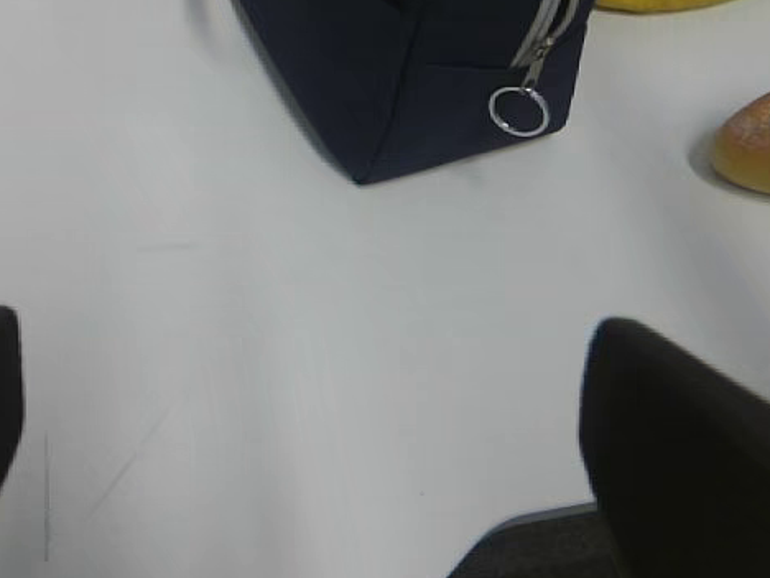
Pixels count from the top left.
> fingertips—the bread at (767, 147) distance? Roughly is fine.
~41 cm
